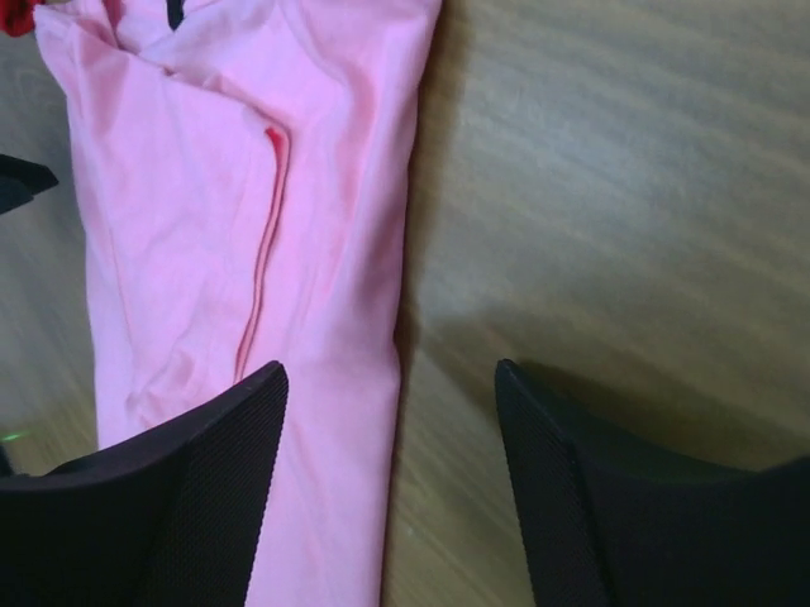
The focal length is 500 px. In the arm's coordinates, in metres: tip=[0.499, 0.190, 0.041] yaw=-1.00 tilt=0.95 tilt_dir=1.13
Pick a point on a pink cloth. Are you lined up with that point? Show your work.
Pink cloth: pixel (253, 215)
Where the gripper would land if lowered straight down: (427, 359)
Gap right in the image ≈ -0.082 m
Gap up in the image ≈ 0.052 m
Image right, in the arm's axes = (cos(yaw), sin(yaw)) = (cos(-1.00), sin(-1.00)) = (0.540, -0.841)
Image up, in the arm's axes = (-sin(yaw), cos(yaw)) = (0.841, 0.540)
Move = gap right × image right + gap up × image up = -0.082 × (0.540, -0.841) + 0.052 × (0.841, 0.540) = (-0.001, 0.097) m
Goal = tip + move = (0.499, 0.190) + (-0.001, 0.097) = (0.498, 0.287) m
Length of the move = √((-0.001)² + 0.097²) = 0.097 m
Lined up (within 0.02 m)? 0.097 ≥ 0.02, so no
